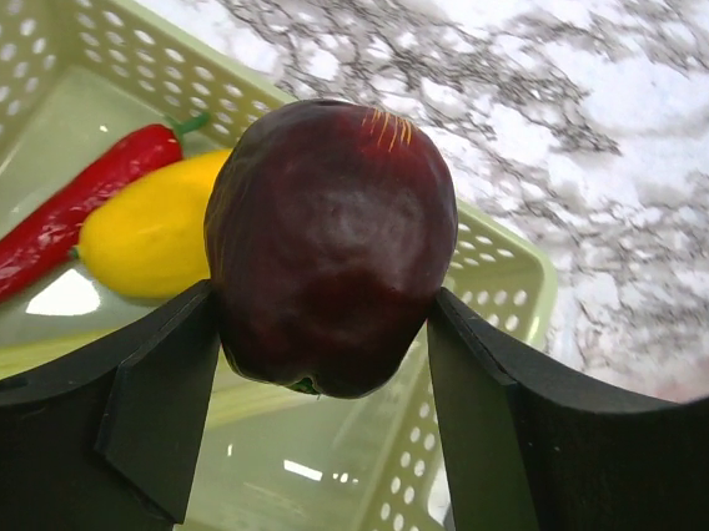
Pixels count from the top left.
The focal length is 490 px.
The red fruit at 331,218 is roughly 0.065 m across.
